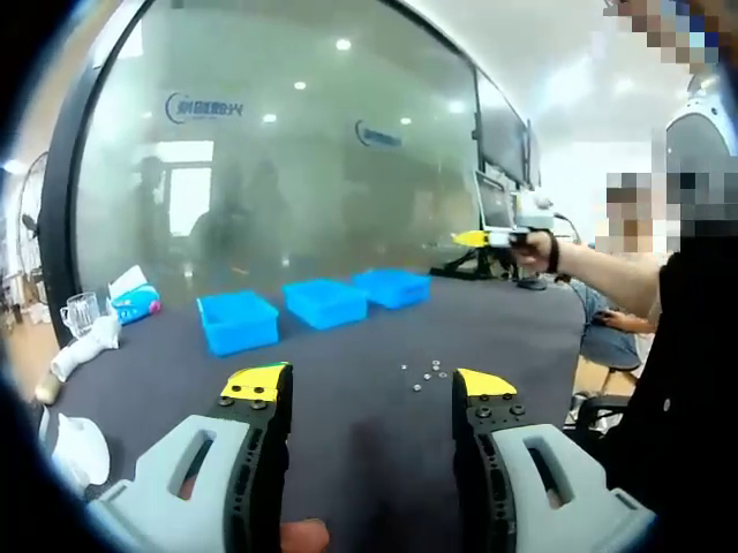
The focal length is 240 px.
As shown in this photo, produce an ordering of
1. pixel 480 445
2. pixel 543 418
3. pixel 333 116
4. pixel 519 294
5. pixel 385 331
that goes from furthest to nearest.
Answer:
pixel 333 116
pixel 519 294
pixel 385 331
pixel 543 418
pixel 480 445

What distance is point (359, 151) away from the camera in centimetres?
79.6

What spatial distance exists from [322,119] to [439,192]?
0.675m

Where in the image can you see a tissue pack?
(132, 300)

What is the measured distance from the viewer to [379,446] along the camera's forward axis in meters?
0.164

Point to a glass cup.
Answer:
(78,311)

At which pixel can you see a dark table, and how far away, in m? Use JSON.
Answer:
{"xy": [346, 392], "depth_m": 0.242}

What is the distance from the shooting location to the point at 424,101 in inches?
38.88

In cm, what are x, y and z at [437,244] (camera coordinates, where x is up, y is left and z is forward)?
(11.0, -29.6, 116.2)

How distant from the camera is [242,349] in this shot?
309 millimetres

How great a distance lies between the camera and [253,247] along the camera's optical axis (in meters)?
0.612

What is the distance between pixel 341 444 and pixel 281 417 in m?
0.126

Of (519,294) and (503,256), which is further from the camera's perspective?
(503,256)

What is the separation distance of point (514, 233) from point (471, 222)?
3.632 ft

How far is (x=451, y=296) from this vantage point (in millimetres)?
599

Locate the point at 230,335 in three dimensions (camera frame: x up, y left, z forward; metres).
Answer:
(-0.097, 0.208, 0.293)

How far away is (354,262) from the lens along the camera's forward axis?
85.3cm

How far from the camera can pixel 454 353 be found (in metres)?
0.321

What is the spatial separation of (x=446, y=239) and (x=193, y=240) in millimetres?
1099

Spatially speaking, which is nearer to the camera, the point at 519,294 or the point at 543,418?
the point at 543,418
